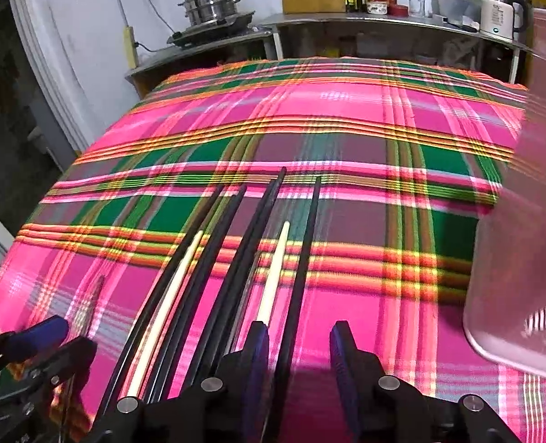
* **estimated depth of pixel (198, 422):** 6 cm
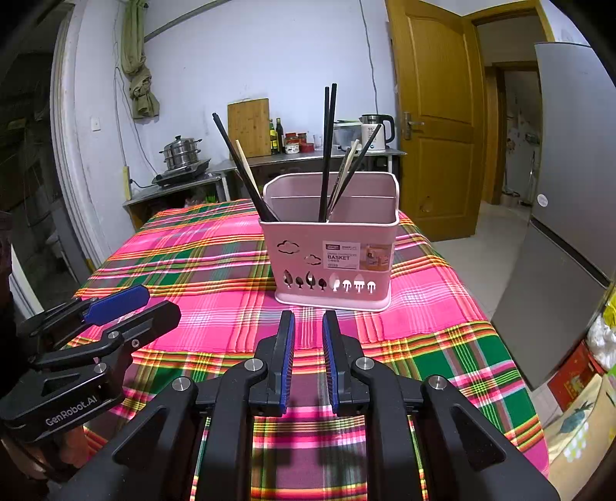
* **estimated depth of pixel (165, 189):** 123 cm
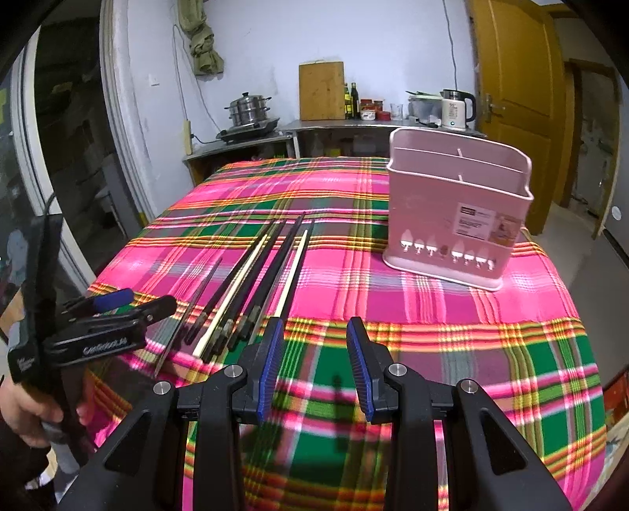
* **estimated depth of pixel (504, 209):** 16 cm
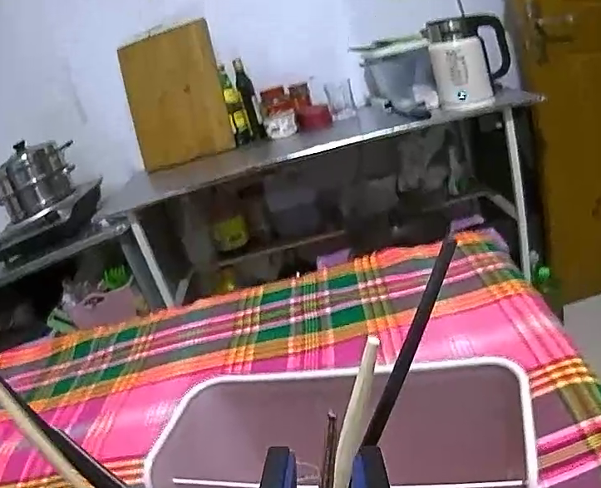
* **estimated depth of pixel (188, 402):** 22 cm
